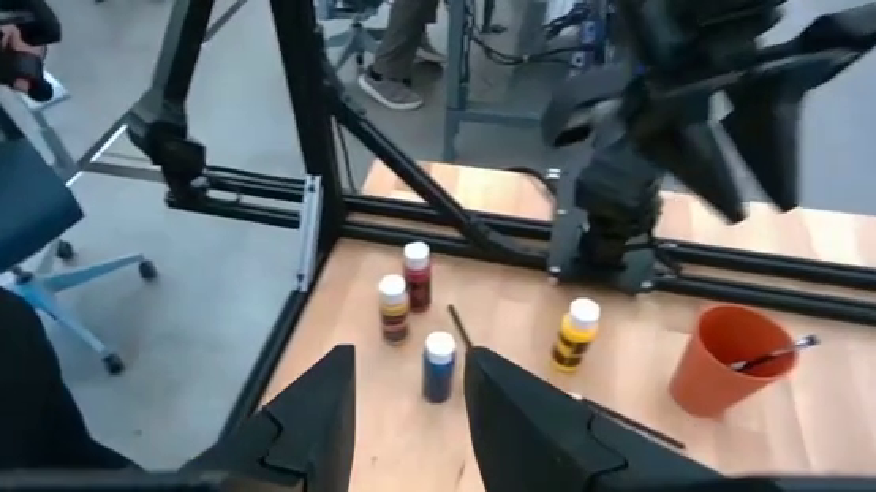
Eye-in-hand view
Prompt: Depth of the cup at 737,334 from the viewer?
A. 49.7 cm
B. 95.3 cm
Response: A.

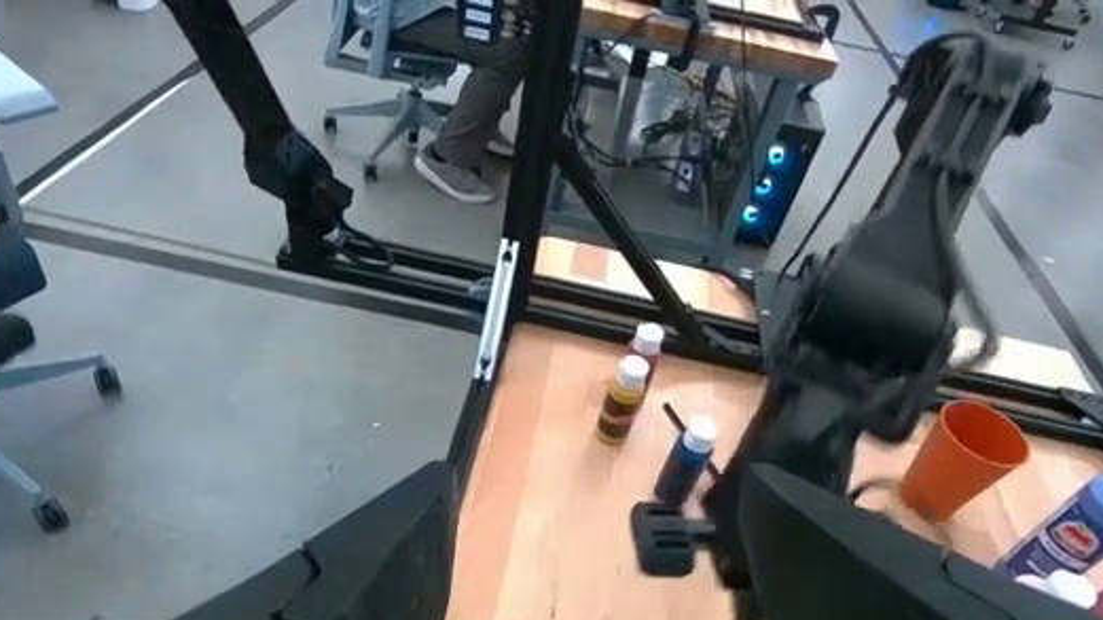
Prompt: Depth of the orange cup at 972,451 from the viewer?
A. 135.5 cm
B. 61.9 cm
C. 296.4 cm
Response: B.

